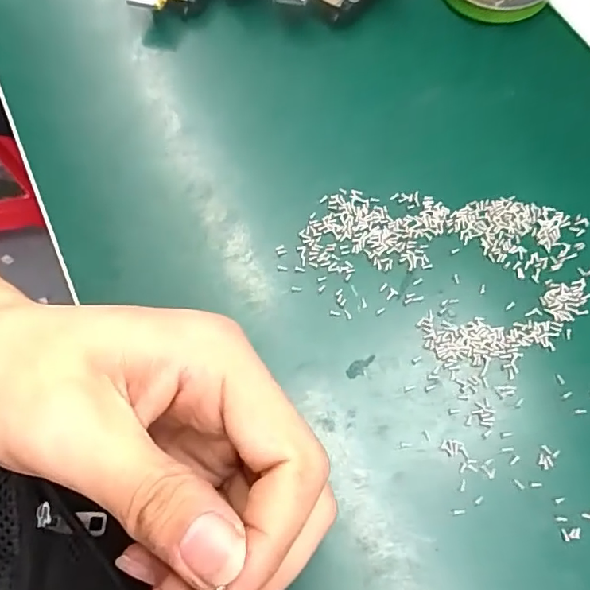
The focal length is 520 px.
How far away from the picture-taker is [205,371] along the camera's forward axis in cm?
13.3

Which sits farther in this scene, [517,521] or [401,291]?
[401,291]

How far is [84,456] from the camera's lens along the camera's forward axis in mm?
122

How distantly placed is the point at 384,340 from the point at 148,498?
130 millimetres

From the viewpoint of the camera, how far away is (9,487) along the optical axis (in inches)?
9.90

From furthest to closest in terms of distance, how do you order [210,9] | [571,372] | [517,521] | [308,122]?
1. [308,122]
2. [210,9]
3. [571,372]
4. [517,521]

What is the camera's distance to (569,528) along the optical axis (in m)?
0.196

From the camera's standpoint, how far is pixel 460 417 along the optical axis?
0.213 meters

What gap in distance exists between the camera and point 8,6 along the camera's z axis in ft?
1.023

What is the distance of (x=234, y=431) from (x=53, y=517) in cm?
17.8

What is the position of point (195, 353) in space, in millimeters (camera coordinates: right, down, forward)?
(-26, 15, 136)

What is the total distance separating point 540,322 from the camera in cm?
22.7

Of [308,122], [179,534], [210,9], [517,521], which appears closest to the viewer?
[179,534]

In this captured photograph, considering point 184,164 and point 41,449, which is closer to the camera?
point 41,449

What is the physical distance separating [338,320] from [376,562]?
3.84 inches

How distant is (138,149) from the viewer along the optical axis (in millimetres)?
367

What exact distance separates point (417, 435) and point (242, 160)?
24.1 centimetres

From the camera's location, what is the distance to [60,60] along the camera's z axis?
1.046ft

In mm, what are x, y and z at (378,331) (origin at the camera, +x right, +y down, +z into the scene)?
(36, 16, 229)

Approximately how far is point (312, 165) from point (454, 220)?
0.489 ft

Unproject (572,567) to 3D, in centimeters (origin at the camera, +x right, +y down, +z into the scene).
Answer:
(10.3, 10.1, 19.1)

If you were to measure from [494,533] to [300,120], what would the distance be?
0.264 m

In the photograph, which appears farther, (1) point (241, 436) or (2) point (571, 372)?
(2) point (571, 372)
